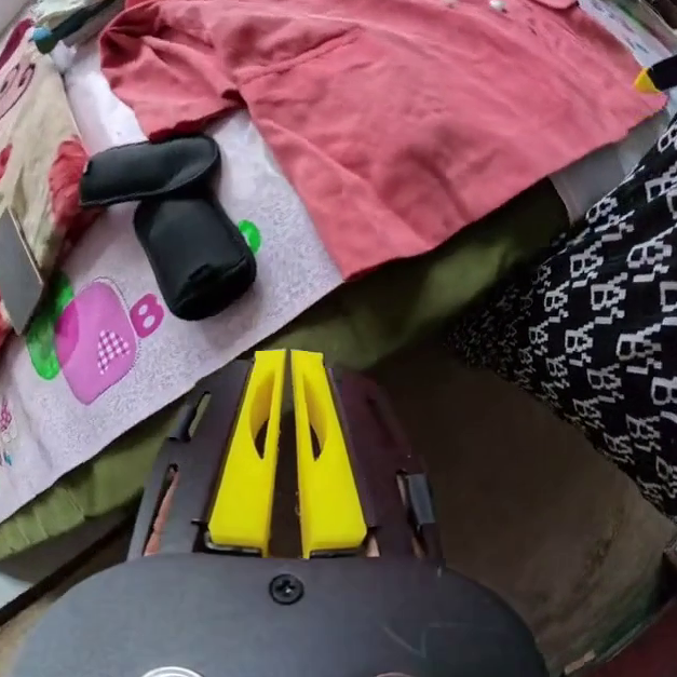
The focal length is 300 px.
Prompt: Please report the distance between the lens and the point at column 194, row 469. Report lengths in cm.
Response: I'd estimate 6.8 centimetres.

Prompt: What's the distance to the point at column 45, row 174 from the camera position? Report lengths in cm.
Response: That's 22.7 centimetres.

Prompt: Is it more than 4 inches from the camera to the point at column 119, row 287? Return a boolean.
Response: True

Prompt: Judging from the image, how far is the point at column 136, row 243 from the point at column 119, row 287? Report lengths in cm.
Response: Around 5.2 centimetres, point to point.

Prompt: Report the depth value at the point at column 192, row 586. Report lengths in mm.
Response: Around 39 millimetres.

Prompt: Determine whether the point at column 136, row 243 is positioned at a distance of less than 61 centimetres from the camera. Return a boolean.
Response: True

